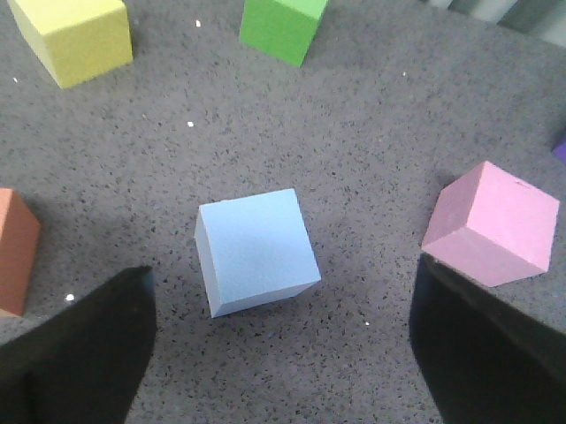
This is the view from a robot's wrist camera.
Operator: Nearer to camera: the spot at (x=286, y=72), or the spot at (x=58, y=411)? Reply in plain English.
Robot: The nearer to the camera, of the spot at (x=286, y=72) and the spot at (x=58, y=411), is the spot at (x=58, y=411).
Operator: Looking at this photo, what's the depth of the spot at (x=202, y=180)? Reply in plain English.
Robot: The distance from the camera to the spot at (x=202, y=180) comes out to 12.8 in.
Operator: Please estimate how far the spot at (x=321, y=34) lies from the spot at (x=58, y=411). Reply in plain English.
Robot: The straight-line distance between the spot at (x=321, y=34) and the spot at (x=58, y=411) is 15.7 in.
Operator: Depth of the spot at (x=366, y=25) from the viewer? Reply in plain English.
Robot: The estimated depth of the spot at (x=366, y=25) from the camera is 17.0 in.
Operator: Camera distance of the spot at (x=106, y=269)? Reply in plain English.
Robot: Measured from the camera, the spot at (x=106, y=269) is 11.2 in away.
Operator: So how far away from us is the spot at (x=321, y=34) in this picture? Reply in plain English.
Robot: The photo places the spot at (x=321, y=34) at a depth of 16.3 in.
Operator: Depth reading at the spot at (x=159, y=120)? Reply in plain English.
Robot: The z-distance from the camera to the spot at (x=159, y=120) is 13.3 in.
